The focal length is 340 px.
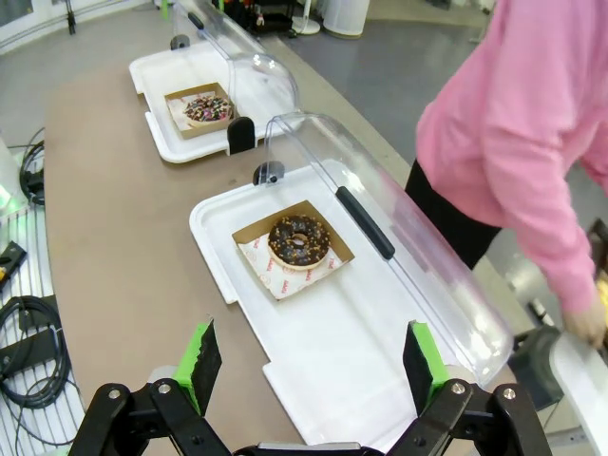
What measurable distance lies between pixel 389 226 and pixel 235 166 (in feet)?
1.221

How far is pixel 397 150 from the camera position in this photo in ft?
7.135

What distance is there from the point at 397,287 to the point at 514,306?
147.4 cm

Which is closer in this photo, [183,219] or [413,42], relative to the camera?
[183,219]

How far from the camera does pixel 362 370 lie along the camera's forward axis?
0.446 meters

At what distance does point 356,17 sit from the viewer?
290.1 centimetres

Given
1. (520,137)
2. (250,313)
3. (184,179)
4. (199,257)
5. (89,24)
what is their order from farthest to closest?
(89,24) > (184,179) > (199,257) > (250,313) > (520,137)

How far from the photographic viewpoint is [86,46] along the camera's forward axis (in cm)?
254.9

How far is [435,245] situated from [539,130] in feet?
0.639

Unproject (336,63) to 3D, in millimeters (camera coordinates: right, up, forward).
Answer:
(279, 1484, 2713)

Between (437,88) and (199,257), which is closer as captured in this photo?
(199,257)

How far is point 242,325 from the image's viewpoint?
1.531 feet

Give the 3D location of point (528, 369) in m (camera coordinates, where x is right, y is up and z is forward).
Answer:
(0.818, -0.487, 1.004)

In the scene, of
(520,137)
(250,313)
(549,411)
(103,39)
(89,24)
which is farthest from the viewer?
(89,24)

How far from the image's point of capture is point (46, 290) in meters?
0.578

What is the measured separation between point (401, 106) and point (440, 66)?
1126 mm

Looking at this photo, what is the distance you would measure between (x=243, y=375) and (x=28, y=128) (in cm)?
257.7

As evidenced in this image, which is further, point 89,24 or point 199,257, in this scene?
point 89,24

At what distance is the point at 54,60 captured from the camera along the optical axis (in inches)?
93.89

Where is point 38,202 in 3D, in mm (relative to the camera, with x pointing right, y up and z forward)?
(-657, 81, 670)

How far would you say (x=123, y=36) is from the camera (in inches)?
104.80

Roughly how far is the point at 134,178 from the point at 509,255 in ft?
6.641

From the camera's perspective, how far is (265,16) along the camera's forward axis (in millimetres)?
2821
